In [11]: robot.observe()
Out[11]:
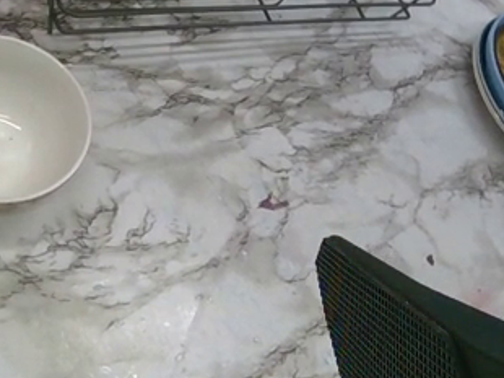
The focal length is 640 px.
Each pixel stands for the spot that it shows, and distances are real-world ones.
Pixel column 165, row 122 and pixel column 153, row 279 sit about 126 mm from each other.
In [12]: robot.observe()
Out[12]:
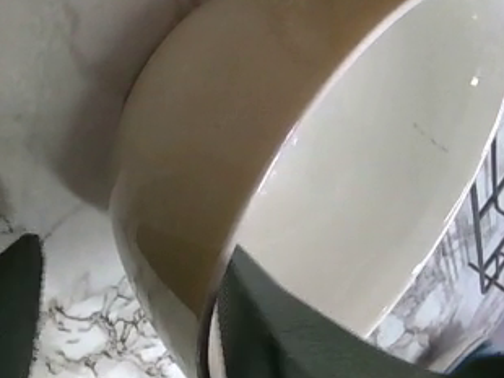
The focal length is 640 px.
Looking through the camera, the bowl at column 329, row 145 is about 204 mm away.
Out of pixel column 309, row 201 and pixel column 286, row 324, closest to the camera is pixel column 286, row 324.
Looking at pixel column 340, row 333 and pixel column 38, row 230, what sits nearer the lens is pixel column 340, row 333.
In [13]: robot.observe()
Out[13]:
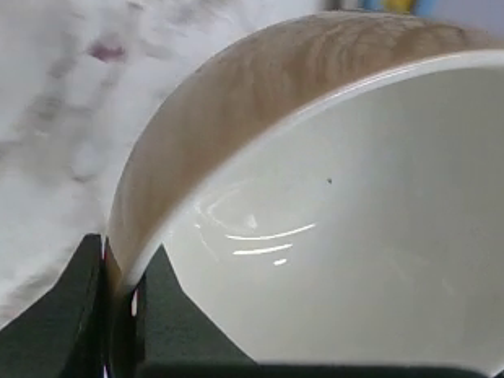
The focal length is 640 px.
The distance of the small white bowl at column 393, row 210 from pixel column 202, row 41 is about 208 mm.
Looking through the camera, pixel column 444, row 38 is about 116 mm away.
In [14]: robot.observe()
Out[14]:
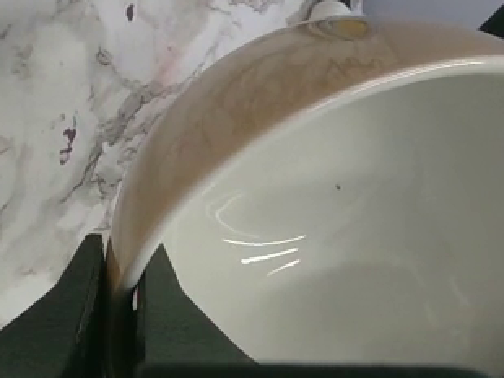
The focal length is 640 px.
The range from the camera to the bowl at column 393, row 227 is 182 mm.
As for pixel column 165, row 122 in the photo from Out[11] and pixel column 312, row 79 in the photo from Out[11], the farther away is pixel column 312, row 79 in the photo from Out[11].
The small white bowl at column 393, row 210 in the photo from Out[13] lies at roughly 182 mm from the camera.
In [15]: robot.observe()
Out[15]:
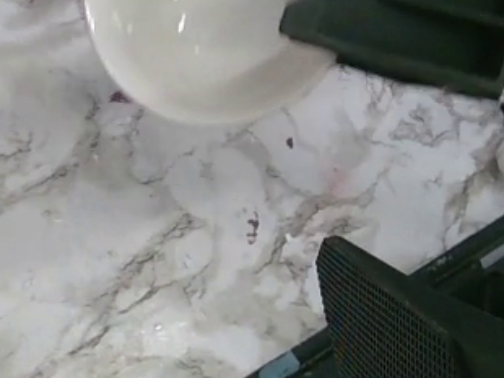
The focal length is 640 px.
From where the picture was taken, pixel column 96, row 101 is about 412 mm away.
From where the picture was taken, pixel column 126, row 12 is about 273 mm away.
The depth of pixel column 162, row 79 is 276 mm.
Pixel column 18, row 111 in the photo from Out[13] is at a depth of 241 mm.
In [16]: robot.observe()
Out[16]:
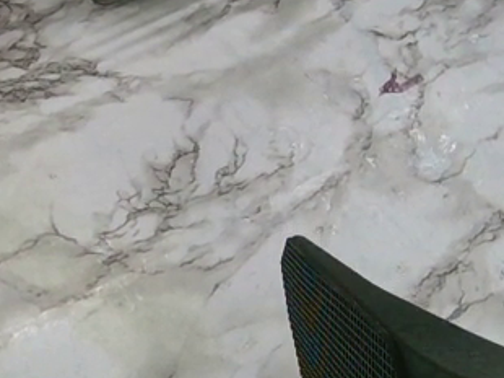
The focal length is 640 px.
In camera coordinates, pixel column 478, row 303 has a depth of 369 mm.
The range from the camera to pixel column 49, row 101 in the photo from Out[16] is 369 mm.
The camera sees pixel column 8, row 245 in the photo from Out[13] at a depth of 260 mm.
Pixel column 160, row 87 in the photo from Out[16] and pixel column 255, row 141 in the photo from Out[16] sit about 66 mm from each other.
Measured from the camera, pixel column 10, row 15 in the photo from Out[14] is 266 mm away.
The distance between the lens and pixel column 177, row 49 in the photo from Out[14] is 402 mm.
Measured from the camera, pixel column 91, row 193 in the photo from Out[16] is 359 mm away.
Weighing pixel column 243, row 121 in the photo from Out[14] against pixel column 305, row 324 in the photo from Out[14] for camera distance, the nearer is pixel column 243, row 121 in the photo from Out[14].
